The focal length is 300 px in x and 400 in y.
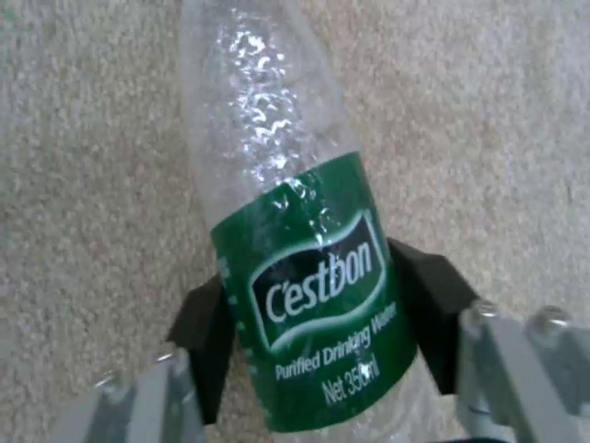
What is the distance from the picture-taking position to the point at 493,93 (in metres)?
0.170

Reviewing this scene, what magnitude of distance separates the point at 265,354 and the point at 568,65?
0.235 meters

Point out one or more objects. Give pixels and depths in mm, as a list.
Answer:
- green label (313, 295): 89 mm

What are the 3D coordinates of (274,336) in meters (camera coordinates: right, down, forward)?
(-0.006, 0.027, 0.092)

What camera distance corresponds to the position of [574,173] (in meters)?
0.192

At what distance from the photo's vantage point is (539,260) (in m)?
0.178

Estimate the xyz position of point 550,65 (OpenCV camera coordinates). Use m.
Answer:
(0.159, -0.072, 0.188)

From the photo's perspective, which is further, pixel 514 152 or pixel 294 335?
pixel 514 152

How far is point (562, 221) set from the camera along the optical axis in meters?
0.186

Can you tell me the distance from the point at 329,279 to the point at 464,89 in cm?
13.1

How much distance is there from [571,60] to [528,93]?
4.7 cm

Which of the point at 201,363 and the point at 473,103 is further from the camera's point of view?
the point at 473,103

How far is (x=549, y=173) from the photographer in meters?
0.183

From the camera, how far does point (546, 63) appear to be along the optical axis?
0.186m

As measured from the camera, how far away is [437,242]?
15.9 centimetres

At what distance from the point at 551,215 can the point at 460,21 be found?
0.342 ft

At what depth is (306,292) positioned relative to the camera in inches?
3.50

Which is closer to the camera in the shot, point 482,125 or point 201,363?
point 201,363
